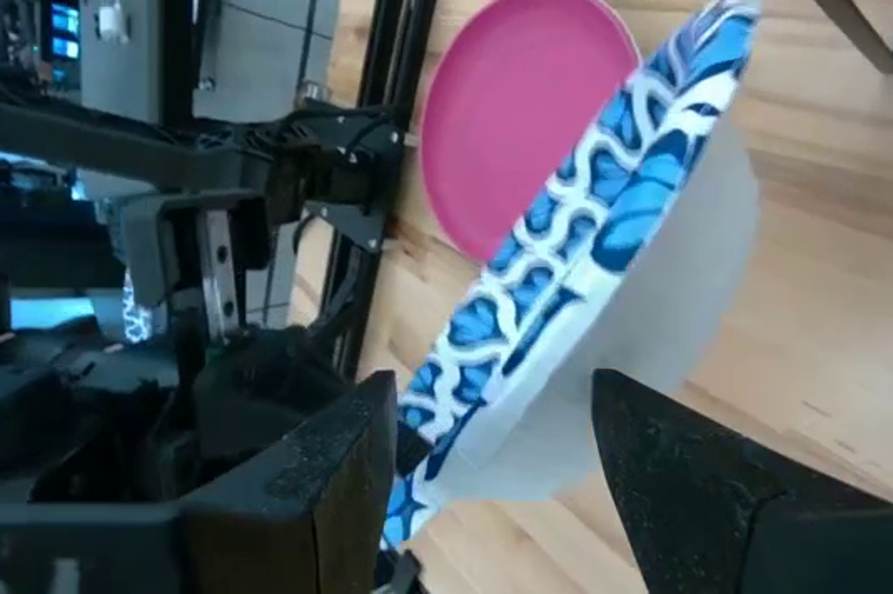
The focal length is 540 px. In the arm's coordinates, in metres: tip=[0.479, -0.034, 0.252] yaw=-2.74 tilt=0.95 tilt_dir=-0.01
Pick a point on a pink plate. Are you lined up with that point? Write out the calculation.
Pink plate: pixel (538, 62)
Where the gripper would land, going straight down: (871, 329)
Offset right in the image ≈ -0.198 m
Offset up in the image ≈ 0.182 m
Image right, in the arm's axes = (cos(yaw), sin(yaw)) = (cos(-2.74), sin(-2.74)) = (-0.920, -0.391)
Image up, in the arm's axes = (-sin(yaw), cos(yaw)) = (0.391, -0.920)
Move = offset right * image right + offset up * image up = -0.198 * (-0.920, -0.391) + 0.182 * (0.391, -0.920) = (0.253, -0.090) m
Goal = tip + move = (0.479, -0.034) + (0.253, -0.090) = (0.732, -0.124) m
Length of the move = sqrt(0.253^2 + (-0.090)^2) = 0.269 m
Lined up (within 0.02 m)? 0.269 >= 0.02, so no
